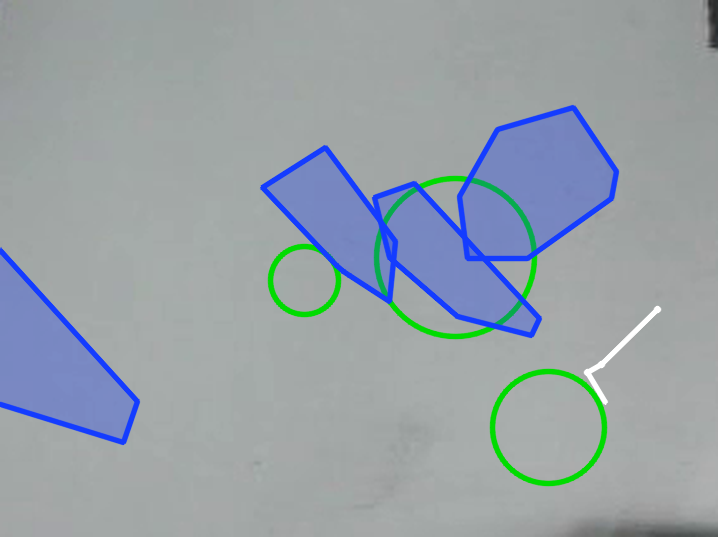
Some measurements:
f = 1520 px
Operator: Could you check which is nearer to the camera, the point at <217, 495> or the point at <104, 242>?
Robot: Pretty sure it's the point at <104, 242>.
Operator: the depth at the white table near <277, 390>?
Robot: Maybe 51.0 cm.
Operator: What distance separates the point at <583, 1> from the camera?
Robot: About 40.4 cm from the camera.
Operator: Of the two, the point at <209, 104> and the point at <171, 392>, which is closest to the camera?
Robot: The point at <209, 104>, it seems.
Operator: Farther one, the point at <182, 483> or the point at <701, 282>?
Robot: The point at <182, 483> is more distant.
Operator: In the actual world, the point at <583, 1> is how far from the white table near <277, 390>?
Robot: Roughly 17.7 cm in a straight line.
